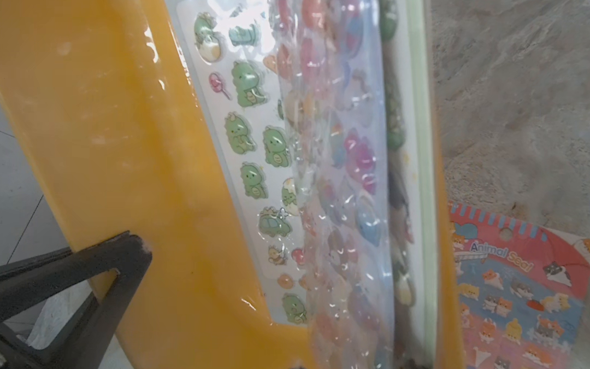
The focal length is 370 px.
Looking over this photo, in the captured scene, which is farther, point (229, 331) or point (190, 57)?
point (229, 331)

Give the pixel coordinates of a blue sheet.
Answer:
(343, 110)

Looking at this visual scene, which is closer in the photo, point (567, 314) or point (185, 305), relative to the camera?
point (567, 314)

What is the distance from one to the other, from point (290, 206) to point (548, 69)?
19.5 centimetres

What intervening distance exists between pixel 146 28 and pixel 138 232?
0.332ft

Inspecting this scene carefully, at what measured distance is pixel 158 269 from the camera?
22.4 cm

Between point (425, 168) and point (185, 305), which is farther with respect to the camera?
point (185, 305)

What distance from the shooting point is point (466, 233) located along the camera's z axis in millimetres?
229

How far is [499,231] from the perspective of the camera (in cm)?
21.5

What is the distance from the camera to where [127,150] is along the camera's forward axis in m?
0.213

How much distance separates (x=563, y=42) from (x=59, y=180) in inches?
12.07

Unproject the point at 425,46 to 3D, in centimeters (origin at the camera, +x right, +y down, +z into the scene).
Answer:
(2.5, -2.5, 6.7)

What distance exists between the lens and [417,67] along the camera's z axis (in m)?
0.069

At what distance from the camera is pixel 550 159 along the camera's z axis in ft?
0.679

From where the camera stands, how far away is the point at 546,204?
7.95 inches

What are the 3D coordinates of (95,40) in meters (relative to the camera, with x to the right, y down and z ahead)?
(-0.096, -0.067, 0.199)

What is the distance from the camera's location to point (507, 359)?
0.192 metres

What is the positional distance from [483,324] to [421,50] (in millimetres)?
193
